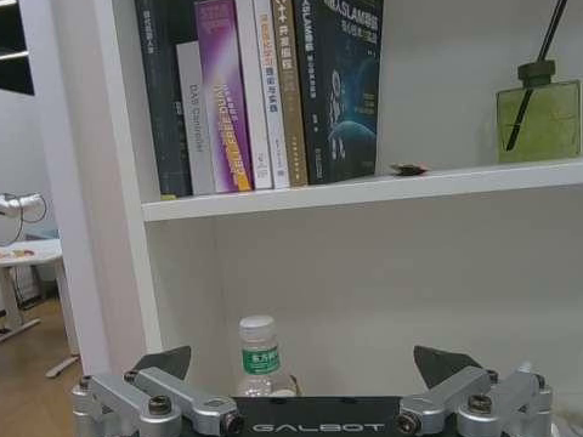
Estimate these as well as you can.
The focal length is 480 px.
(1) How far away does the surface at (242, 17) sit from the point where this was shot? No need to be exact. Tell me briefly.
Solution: Roughly 49 centimetres.
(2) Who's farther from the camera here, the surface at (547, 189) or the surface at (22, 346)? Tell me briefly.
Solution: The surface at (22, 346) is farther.
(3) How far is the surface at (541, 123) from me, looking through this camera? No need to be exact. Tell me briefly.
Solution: 58 centimetres or so.
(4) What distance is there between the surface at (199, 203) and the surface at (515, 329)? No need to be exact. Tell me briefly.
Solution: It's about 48 centimetres.
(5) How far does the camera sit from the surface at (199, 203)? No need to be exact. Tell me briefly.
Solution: That's 47 centimetres.
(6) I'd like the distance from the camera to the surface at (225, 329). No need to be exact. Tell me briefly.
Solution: Maybe 72 centimetres.
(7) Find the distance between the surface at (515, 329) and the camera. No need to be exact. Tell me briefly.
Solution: That's 67 centimetres.
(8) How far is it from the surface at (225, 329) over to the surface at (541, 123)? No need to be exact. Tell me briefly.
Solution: My estimate is 51 centimetres.
